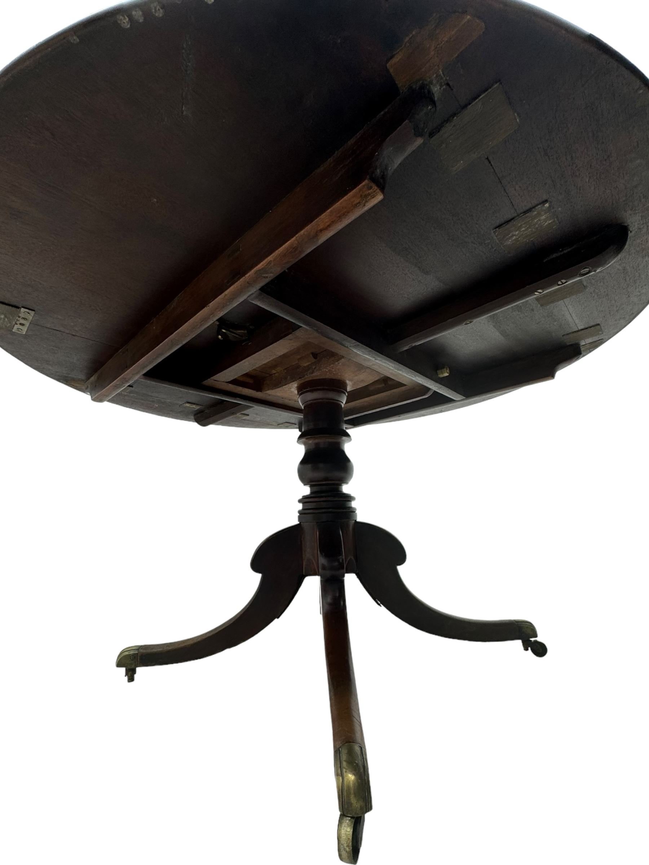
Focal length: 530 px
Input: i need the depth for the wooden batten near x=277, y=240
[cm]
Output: approximately 78.3 centimetres
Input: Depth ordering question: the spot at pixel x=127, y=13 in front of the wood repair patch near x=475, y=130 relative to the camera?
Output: yes
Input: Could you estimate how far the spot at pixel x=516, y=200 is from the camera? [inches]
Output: approximately 32.5 inches
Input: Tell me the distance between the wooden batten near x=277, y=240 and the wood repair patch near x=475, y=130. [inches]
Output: approximately 11.9 inches
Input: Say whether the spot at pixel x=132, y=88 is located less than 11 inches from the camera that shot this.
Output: no
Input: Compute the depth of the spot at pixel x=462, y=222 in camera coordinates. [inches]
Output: approximately 34.3 inches
